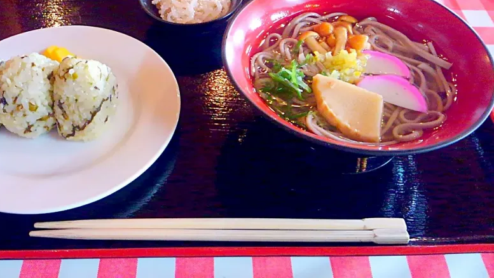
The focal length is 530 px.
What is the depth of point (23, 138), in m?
0.36
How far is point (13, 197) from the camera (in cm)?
31.0
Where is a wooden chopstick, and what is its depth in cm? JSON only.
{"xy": [236, 236], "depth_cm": 29.4}
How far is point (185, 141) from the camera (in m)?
0.35
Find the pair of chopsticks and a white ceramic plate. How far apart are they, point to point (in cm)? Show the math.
Pair of chopsticks: pixel (231, 228), depth ≈ 29.7 cm
White ceramic plate: pixel (51, 154), depth ≈ 34.8 cm
Gap in the image plane ≈ 11.9 cm
Depth gap = 34.8 - 29.7 = 5.1 cm
Straight-line distance = √(gap in the image plane² + depth gap²) = √(11.9² + 5.1²) = 12.9 cm
